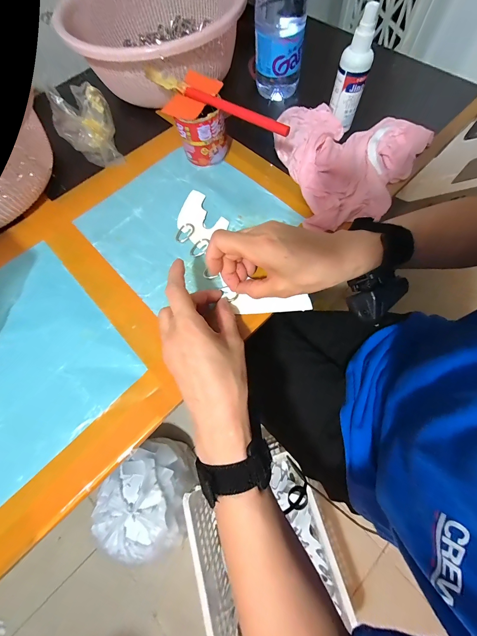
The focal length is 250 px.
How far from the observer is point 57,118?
35.1cm

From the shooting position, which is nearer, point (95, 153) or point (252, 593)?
point (252, 593)

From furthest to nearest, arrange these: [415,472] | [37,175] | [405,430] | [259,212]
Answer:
[37,175], [259,212], [405,430], [415,472]

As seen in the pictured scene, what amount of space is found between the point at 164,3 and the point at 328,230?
0.554 metres

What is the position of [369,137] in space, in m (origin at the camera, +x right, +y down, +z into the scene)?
(0.183, -0.255, 0.324)

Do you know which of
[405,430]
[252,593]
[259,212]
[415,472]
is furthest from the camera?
[259,212]

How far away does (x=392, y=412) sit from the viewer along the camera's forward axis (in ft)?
1.010

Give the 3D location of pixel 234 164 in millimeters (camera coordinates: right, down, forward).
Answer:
(-6, -233, 358)

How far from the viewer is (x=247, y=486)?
205 millimetres

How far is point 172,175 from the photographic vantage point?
0.354 meters

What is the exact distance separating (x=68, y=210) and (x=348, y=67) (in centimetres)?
41.3

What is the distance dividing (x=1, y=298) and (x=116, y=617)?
1046 mm

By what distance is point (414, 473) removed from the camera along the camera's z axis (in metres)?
0.236

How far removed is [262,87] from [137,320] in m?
0.418

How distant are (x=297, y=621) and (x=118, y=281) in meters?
0.339

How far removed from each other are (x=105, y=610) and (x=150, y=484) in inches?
18.11

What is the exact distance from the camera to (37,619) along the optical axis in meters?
0.858

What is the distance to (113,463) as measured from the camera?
258mm

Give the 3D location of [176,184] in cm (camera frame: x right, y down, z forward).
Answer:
(-8.9, -19.5, 34.9)

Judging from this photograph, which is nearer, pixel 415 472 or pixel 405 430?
pixel 415 472

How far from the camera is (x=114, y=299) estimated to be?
308mm

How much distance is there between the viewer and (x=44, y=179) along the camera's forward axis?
363 millimetres

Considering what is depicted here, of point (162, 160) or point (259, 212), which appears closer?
point (259, 212)
